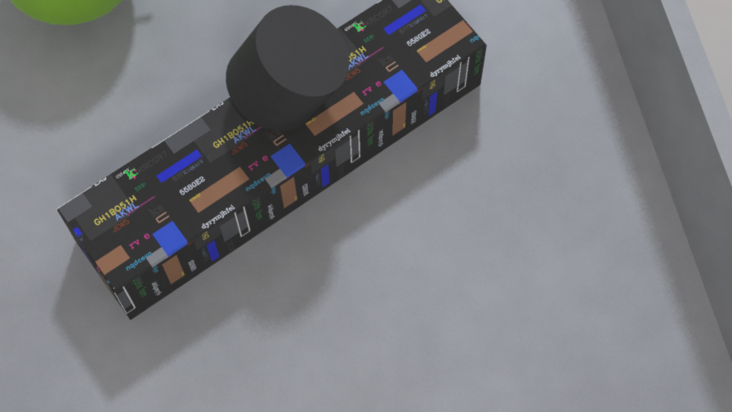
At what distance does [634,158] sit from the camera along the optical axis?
59.9 cm

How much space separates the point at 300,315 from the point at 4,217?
13.9 cm

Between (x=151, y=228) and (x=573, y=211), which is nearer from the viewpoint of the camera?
(x=151, y=228)

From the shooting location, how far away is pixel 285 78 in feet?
1.719

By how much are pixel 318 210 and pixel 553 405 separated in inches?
5.19

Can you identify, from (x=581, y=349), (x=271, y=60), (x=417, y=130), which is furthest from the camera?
(x=417, y=130)

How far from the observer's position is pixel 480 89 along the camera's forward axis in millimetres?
612

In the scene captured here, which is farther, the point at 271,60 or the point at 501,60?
the point at 501,60

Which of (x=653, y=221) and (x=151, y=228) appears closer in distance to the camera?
(x=151, y=228)

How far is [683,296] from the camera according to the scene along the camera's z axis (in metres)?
0.575

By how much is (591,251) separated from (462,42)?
4.16 inches

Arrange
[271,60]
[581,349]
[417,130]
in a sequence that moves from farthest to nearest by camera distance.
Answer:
[417,130] > [581,349] > [271,60]

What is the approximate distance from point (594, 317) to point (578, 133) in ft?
0.282

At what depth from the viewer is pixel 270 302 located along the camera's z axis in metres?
0.575

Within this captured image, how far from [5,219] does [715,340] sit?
311 millimetres

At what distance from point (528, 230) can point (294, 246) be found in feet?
0.336

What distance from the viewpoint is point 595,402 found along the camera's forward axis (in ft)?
1.830

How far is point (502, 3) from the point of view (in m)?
0.629

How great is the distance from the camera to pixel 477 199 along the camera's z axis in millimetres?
592

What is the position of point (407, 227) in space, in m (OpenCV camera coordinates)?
(0.018, 0.009, 0.587)

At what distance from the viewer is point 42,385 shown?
56.2 centimetres

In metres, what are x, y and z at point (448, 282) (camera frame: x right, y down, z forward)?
(0.035, 0.033, 0.578)

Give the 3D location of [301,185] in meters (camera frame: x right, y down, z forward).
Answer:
(-0.027, -0.009, 0.572)
